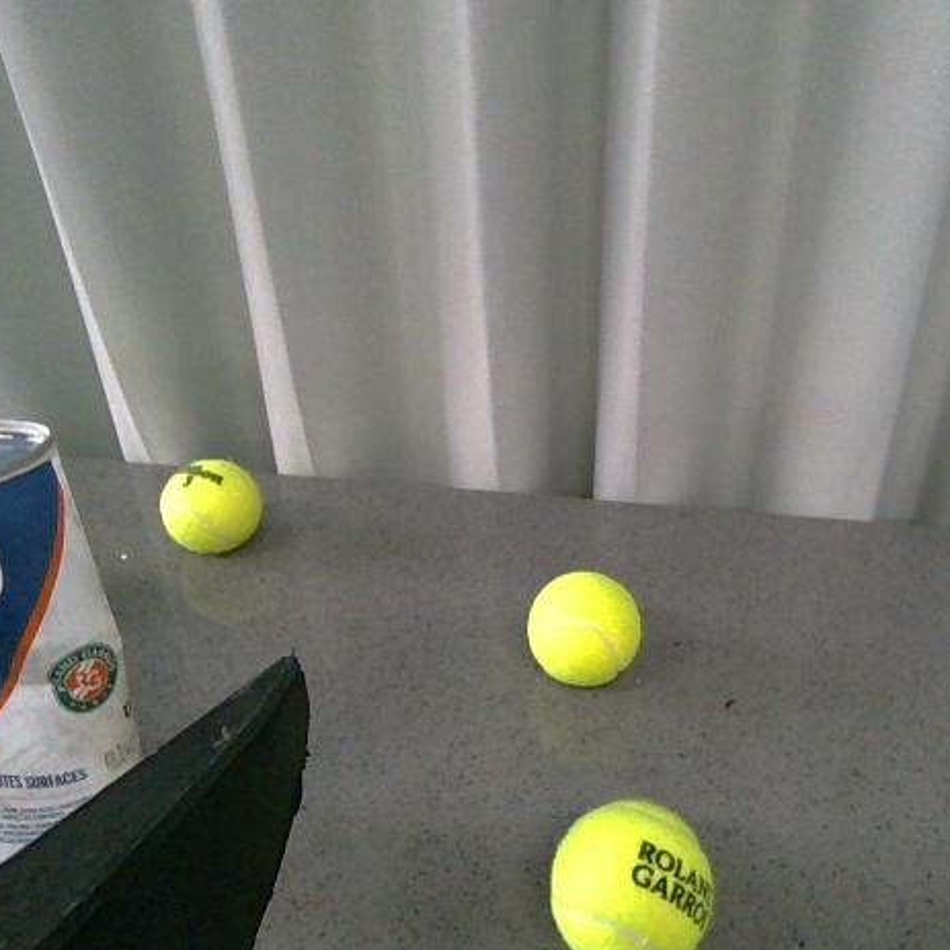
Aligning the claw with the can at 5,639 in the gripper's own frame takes 20.3 centimeters to the left and 11.1 centimeters down.
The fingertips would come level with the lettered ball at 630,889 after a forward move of 11.4 centimeters.
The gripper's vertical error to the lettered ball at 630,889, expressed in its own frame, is 20.7 centimeters down.
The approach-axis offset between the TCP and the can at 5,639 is 14.1 centimeters.
